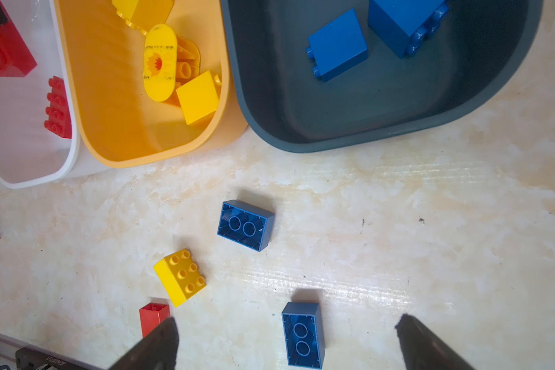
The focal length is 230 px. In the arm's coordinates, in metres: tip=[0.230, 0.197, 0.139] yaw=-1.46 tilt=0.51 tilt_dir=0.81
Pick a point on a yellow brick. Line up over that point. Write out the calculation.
Yellow brick: at (182, 280)
Going straight down, the gripper lands at: (332, 244)
Gap right in the picture ≈ -0.153 m
Gap up in the picture ≈ -0.043 m
Picture right, in the arm's axes = (cos(yaw), sin(yaw)) = (cos(-1.46), sin(-1.46)) = (0.111, -0.994)
Picture up, in the arm's axes = (-sin(yaw), cos(yaw)) = (0.994, 0.111)
Move = gap right · picture right + gap up · picture up = -0.153 · (0.111, -0.994) + (-0.043) · (0.994, 0.111) = (-0.060, 0.147) m
Target = tip + move = (0.230, 0.197) + (-0.060, 0.147) = (0.170, 0.344) m
Distance to move = √((-0.060)² + 0.147²) = 0.159 m
Lined up already (within 0.02 m)? 0.159 ≥ 0.02, so no
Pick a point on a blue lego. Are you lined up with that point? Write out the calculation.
Blue lego: at (336, 49)
Going straight down, the gripper lands at: (332, 244)
Gap right in the picture ≈ 0.005 m
Gap up in the picture ≈ 0.151 m
Picture right, in the arm's axes = (cos(yaw), sin(yaw)) = (cos(-1.46), sin(-1.46)) = (0.111, -0.994)
Picture up, in the arm's axes = (-sin(yaw), cos(yaw)) = (0.994, 0.111)
Move = gap right · picture right + gap up · picture up = 0.005 · (0.111, -0.994) + 0.151 · (0.994, 0.111) = (0.151, 0.012) m
Target = tip + move = (0.230, 0.197) + (0.151, 0.012) = (0.381, 0.209) m
Distance to move = √(0.151² + 0.012²) = 0.151 m
Lined up (within 0.02 m)? 0.151 ≥ 0.02, so no
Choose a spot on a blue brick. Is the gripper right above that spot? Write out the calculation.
Blue brick: at (247, 221)
Going straight down, the gripper lands at: (332, 244)
Gap right in the picture ≈ -0.075 m
Gap up in the picture ≈ 0.020 m
Picture right, in the arm's axes = (cos(yaw), sin(yaw)) = (cos(-1.46), sin(-1.46)) = (0.111, -0.994)
Picture up, in the arm's axes = (-sin(yaw), cos(yaw)) = (0.994, 0.111)
Move = gap right · picture right + gap up · picture up = -0.075 · (0.111, -0.994) + 0.020 · (0.994, 0.111) = (0.012, 0.077) m
Target = tip + move = (0.230, 0.197) + (0.012, 0.077) = (0.242, 0.274) m
Distance to move = √(0.012² + 0.077²) = 0.078 m
Lined up (within 0.02 m)? 0.078 ≥ 0.02, so no
